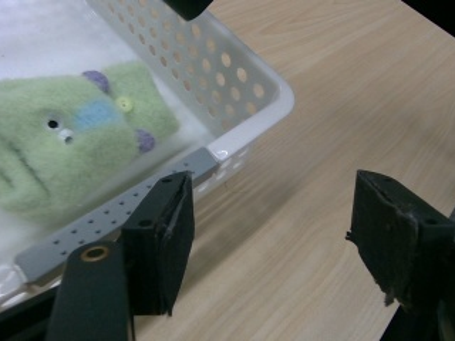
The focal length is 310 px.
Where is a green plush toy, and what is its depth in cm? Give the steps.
Location: (56, 131)
Edges: (26, 78), (103, 182)
Apparent size = √((103 - 26)² + (182 - 78)²) = 129 px
Real size ≈ 7.1 cm
Distance = focal length × real size / apparent size = 310 × 7.1 / 129 = 17.1 cm
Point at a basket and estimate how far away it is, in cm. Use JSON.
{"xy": [215, 80], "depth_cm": 20.9}
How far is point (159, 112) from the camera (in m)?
0.203
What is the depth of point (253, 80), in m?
0.181
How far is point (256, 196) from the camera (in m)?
0.227
